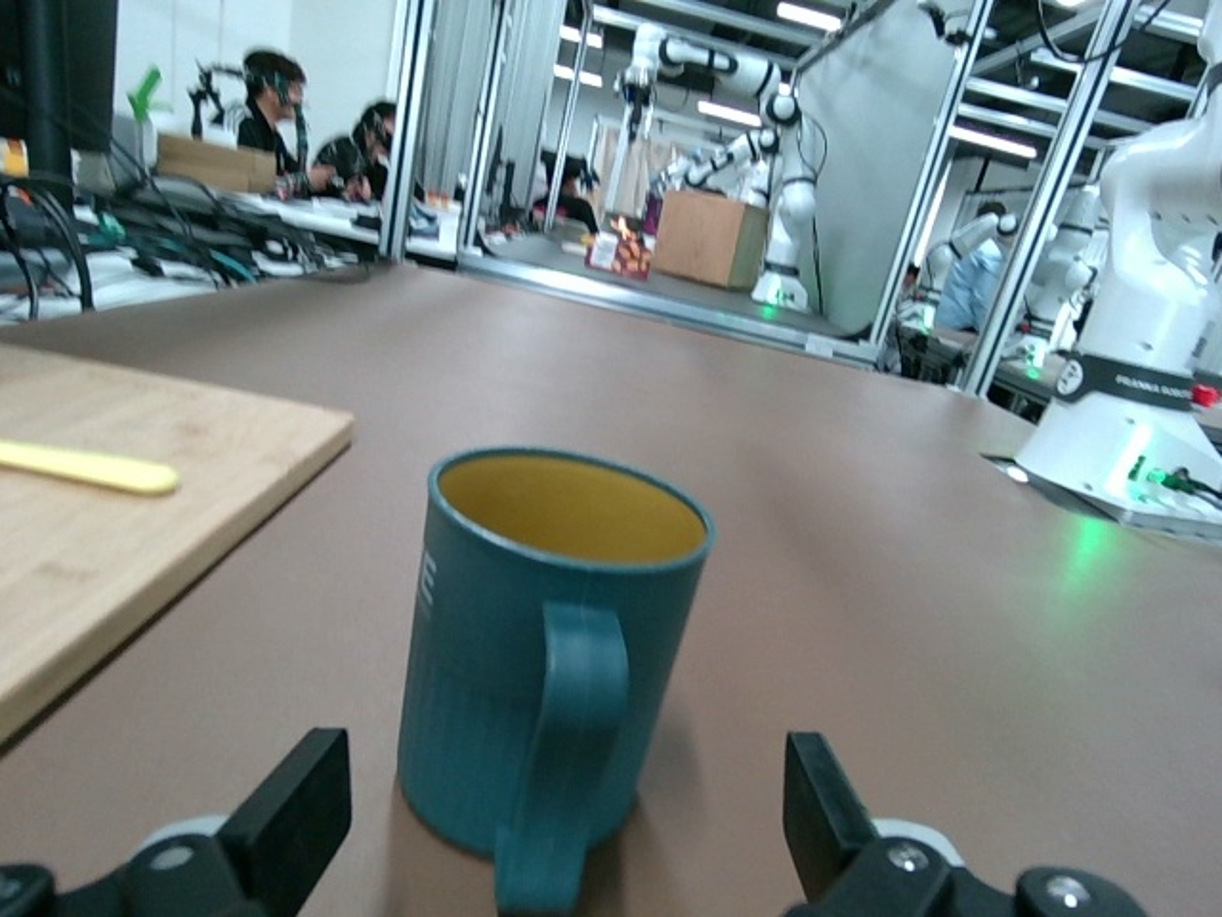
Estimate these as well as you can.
Estimate the actual length of the cup located at (562, 562). Report lengths in centimeters. Tell me briefly.
At its longest, the cup located at (562, 562) measures roughly 11.6 cm.
Along the viewing direction, how far away is the cup located at (562, 562), in centimeters? Tell me briefly.
Along the camera's viewing axis, the cup located at (562, 562) is 16.8 cm out.
how wide the cup located at (562, 562) is, in centimeters? Tell me briefly.
The cup located at (562, 562) is roughly 7.0 cm across.
